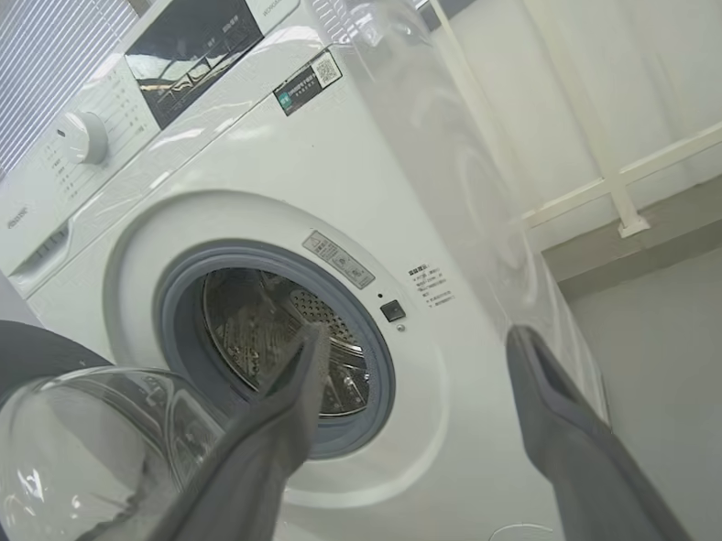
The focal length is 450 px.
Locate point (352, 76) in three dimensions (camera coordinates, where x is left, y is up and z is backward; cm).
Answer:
(0.7, 16.1, -38.9)

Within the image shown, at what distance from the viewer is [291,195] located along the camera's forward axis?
0.450 metres

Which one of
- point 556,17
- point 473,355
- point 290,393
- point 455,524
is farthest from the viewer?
point 556,17

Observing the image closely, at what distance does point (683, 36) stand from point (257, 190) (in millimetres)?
1131

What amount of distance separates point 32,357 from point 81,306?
17.5 cm

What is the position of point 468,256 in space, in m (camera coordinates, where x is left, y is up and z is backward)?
(-0.109, 0.014, -0.455)

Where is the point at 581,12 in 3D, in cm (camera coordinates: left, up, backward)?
(-53.6, 63.3, -108.7)

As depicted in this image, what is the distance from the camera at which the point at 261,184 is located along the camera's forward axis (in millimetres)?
457

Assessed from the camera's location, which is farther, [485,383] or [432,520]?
[432,520]

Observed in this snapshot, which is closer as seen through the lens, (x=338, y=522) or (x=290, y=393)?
(x=290, y=393)

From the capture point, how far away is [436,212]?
0.428 meters

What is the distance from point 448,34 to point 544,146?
0.392 m

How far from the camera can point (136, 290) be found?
0.610 meters

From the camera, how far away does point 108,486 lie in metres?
0.398

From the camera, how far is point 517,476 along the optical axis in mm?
502

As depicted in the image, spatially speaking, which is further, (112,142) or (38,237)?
(38,237)

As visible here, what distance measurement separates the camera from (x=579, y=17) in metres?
1.093

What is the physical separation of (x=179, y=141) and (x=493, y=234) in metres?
0.364

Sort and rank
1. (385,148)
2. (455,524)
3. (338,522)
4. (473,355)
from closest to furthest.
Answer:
(385,148), (473,355), (455,524), (338,522)

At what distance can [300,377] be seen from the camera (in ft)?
0.294

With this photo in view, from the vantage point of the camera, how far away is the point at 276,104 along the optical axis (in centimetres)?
42.0

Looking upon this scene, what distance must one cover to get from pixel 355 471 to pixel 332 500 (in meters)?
0.070

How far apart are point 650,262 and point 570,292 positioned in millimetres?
207
